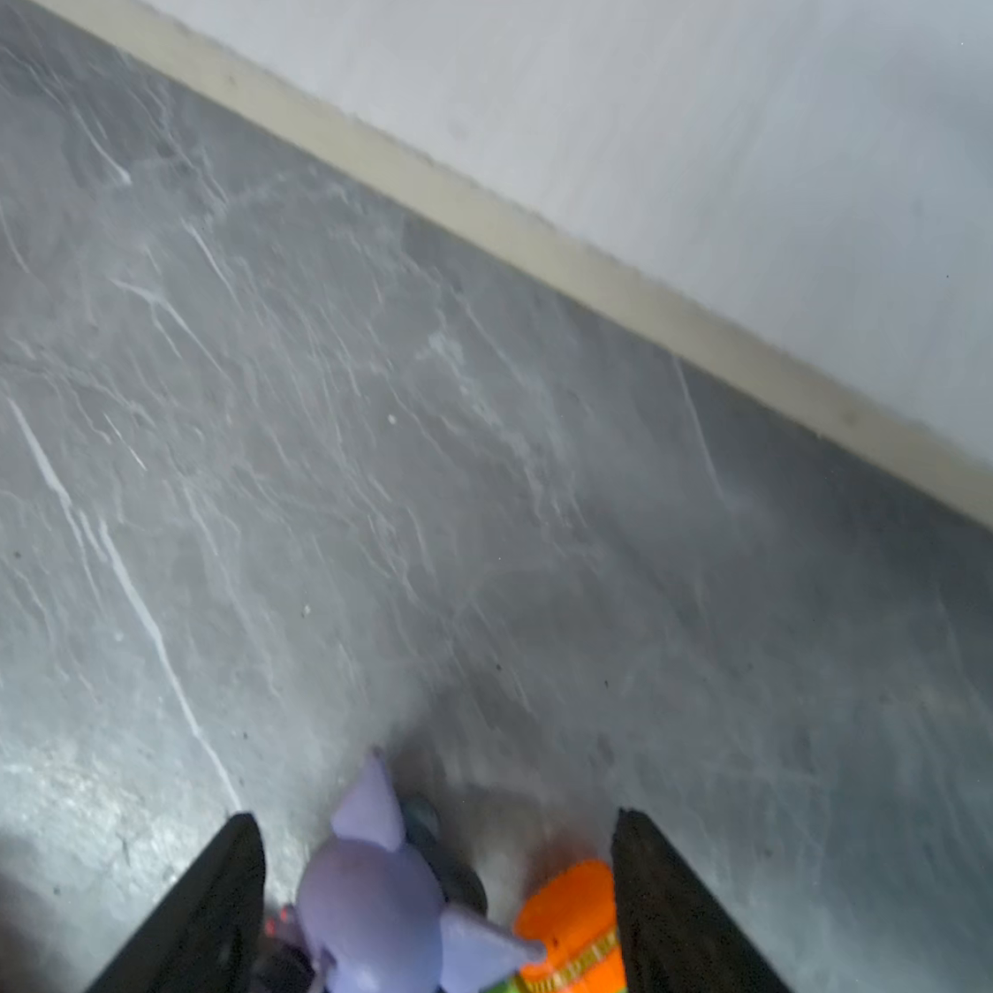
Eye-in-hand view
Operator: Should the end effector go left or right so it's aligned with the orange car located at <572, 936>?
Robot: Right.
Operator: Estimate depth: the purple imp located at <379, 928>. A rough figure will do.
Robot: About 119 millimetres.
Operator: What's the lateral misalignment of the purple imp located at <379, 928> relative to the jaws? A rough figure will do.
Robot: Left: 10 millimetres.
Operator: Robot, how far forward along the tool axis is the orange car located at <572, 936> from your fingertips? A rough figure will do.
Robot: About 12 millimetres.
